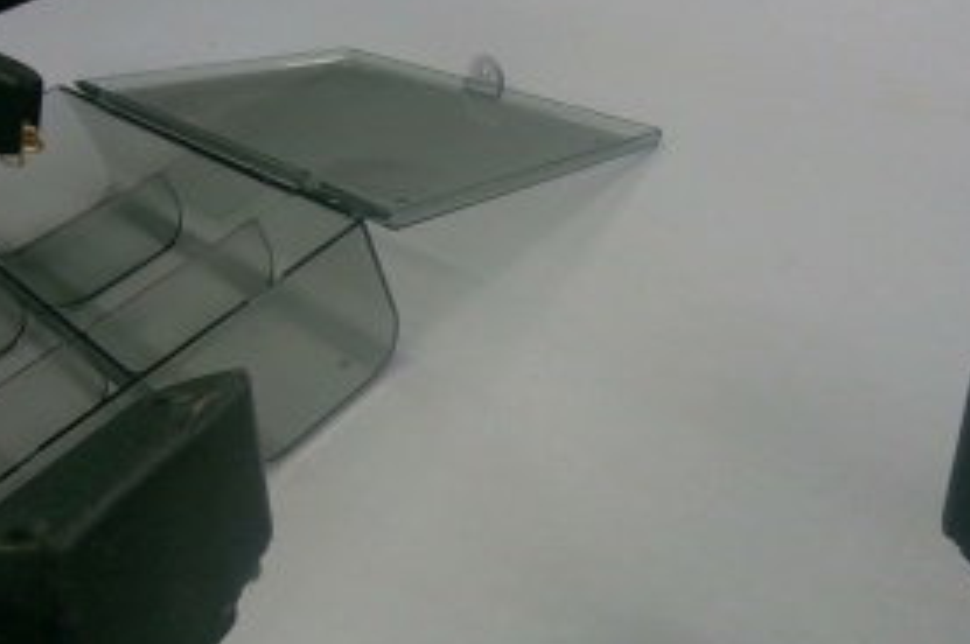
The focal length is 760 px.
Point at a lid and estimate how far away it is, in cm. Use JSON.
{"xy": [400, 141], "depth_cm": 29.9}
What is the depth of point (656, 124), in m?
0.282
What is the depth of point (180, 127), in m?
0.235
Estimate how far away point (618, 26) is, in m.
0.344
